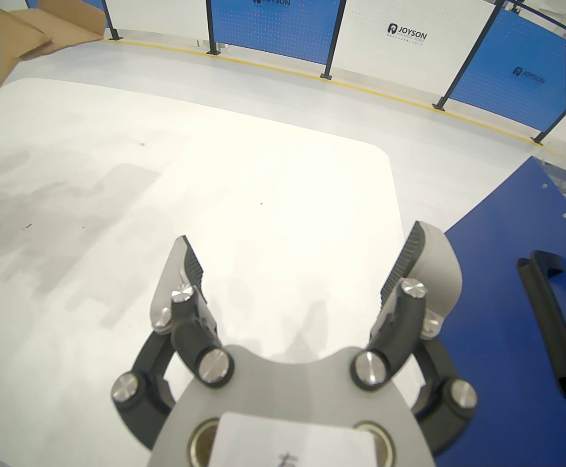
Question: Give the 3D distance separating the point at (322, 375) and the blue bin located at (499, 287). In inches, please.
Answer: 11.8 in

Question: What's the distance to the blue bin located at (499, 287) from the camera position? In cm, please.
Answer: 23.6 cm

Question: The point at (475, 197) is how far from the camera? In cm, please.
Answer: 160.4 cm

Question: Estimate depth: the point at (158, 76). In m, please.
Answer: 2.133 m

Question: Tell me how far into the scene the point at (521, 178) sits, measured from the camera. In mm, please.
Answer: 257 mm

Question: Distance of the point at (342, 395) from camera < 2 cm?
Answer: No

